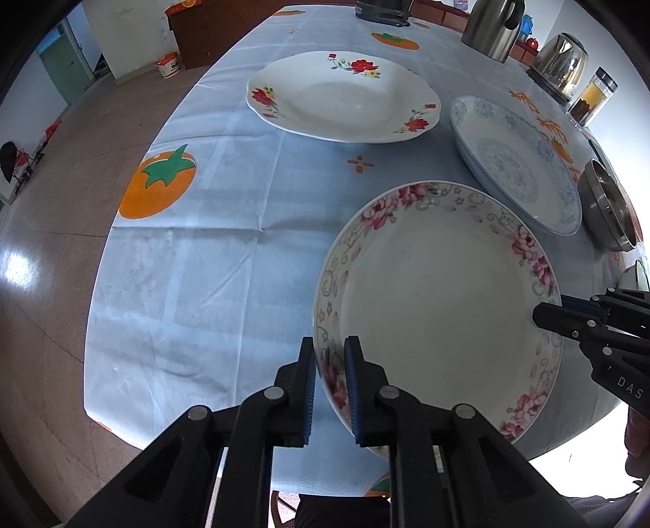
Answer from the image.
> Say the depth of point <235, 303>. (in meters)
Around 0.147 meters.
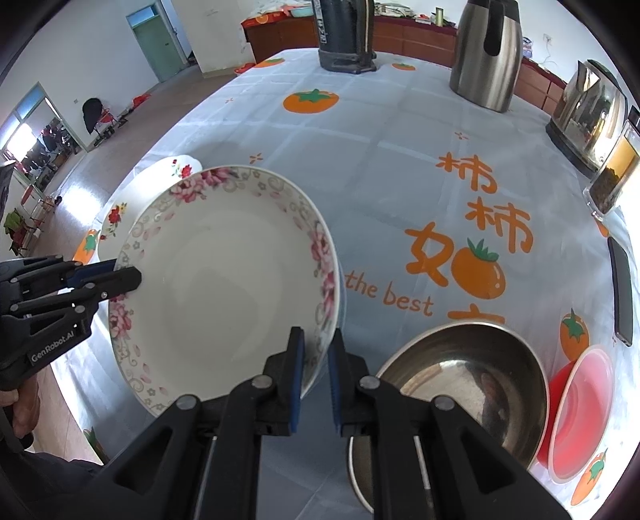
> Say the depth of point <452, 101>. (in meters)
Around 0.294 meters.
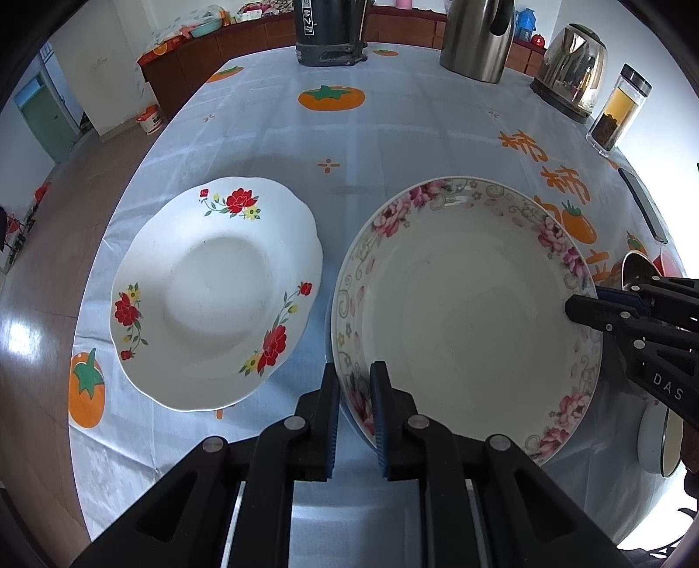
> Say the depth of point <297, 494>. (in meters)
Around 0.134 meters.
